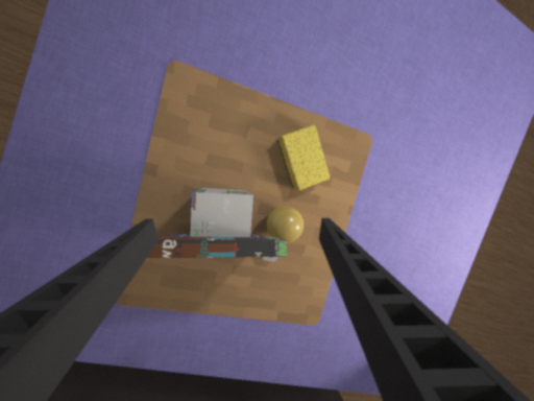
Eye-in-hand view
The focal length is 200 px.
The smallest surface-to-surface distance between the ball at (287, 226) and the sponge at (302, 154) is 1.2 inches.
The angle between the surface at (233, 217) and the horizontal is 0 deg.
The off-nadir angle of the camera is 14 deg.
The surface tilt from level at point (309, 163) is 0 deg.
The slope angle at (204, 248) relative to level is 14 deg.
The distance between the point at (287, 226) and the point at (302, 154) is 4.4 inches.
